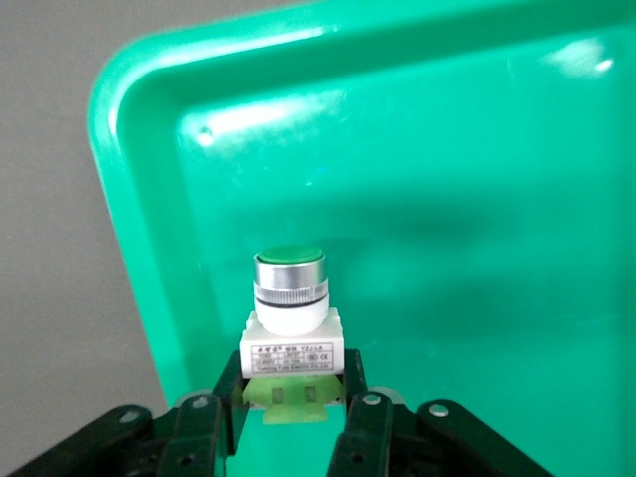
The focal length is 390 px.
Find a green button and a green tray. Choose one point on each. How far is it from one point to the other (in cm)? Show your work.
Green button: pixel (281, 255), depth: about 14.4 cm
Green tray: pixel (442, 143), depth: about 18.2 cm
Offset across the image: about 8.9 cm
Depth offset = 18.2 - 14.4 = 3.8 cm
Distance = sqrt(offset across the image^2 + depth offset^2) = sqrt(8.9^2 + 3.8^2) = 9.7 cm
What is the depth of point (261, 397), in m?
0.139
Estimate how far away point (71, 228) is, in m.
0.197
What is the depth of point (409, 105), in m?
0.178
